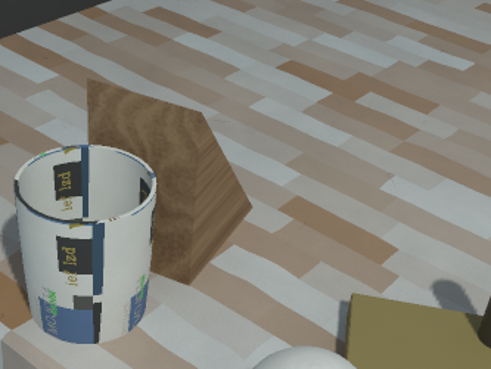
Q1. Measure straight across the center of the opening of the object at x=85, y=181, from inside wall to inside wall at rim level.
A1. about 4.5 centimeters

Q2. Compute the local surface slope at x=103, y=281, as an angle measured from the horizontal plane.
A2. about 88 degrees

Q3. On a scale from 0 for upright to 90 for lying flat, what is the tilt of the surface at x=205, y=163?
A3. about 0 degrees

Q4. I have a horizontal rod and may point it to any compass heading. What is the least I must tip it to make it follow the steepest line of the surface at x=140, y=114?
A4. about 90 degrees

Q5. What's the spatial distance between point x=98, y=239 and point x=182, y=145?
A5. about 4.8 centimeters

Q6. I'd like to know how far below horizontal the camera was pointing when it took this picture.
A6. about 33 degrees

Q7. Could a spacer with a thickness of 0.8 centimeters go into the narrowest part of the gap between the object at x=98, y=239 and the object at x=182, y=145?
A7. no

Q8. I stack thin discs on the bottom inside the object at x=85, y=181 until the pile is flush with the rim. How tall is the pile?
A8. about 4.9 centimeters

